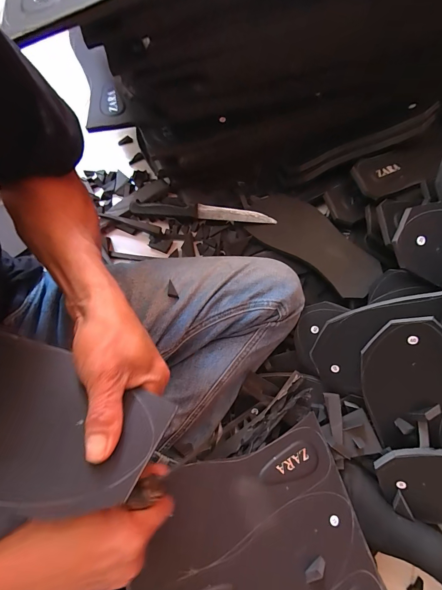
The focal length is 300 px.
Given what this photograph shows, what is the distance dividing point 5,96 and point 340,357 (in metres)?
0.425

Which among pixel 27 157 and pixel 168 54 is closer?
pixel 27 157

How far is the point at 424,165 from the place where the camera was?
44.8cm

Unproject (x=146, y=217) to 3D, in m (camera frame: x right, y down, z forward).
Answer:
(-0.135, -0.140, 0.579)

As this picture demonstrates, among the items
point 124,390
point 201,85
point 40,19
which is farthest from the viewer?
point 201,85

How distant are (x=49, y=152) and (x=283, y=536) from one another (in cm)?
47.1

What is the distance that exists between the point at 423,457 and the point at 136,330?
1.192 ft

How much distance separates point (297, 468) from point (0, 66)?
1.550ft

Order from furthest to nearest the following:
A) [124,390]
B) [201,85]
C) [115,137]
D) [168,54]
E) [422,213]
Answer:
[115,137]
[201,85]
[168,54]
[422,213]
[124,390]

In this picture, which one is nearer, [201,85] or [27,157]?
[27,157]

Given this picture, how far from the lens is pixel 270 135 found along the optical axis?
1.795 feet

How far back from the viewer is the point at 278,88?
0.487 meters

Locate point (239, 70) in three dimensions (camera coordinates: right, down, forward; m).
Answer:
(0.031, -0.324, 0.461)

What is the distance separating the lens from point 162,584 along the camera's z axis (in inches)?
10.97

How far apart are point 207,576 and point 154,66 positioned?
62.5cm

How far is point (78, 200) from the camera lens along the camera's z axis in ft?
1.056

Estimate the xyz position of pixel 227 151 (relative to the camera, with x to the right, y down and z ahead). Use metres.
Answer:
(0.016, -0.251, 0.553)

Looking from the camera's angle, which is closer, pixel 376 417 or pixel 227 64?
pixel 376 417

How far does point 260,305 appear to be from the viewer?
365 mm

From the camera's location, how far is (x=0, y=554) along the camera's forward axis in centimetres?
19.0

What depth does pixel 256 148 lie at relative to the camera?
22.18 inches

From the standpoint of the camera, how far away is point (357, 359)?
36.6cm

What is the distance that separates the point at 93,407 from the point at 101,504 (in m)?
0.062
